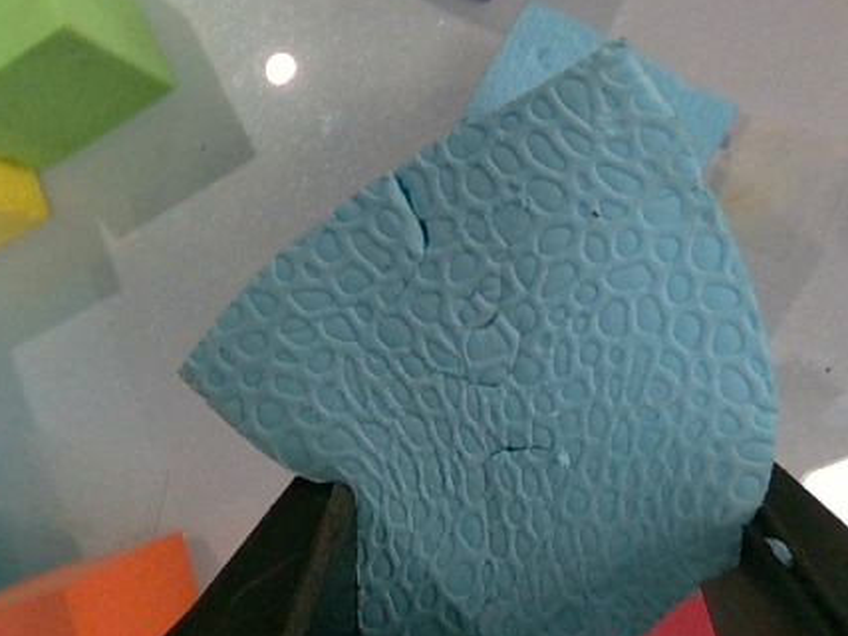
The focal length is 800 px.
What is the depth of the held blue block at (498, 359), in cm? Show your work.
True size ~ 5.5 cm
Endpoints: (389, 175), (654, 621)
Size in the image = sqrt((654 - 389)**2 + (621 - 175)**2) = 519 px
Depth = focal length * true size / size in the image = 800 * 5.5 / 519 = 8.5 cm
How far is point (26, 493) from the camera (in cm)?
28.1
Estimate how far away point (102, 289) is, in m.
0.286
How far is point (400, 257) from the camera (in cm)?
8.2
